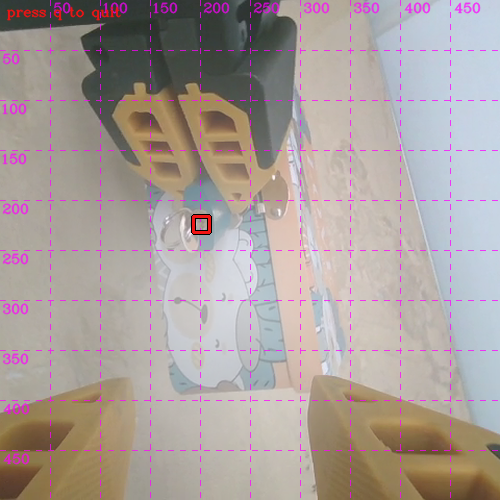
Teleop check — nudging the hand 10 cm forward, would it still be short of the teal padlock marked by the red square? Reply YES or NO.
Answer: NO
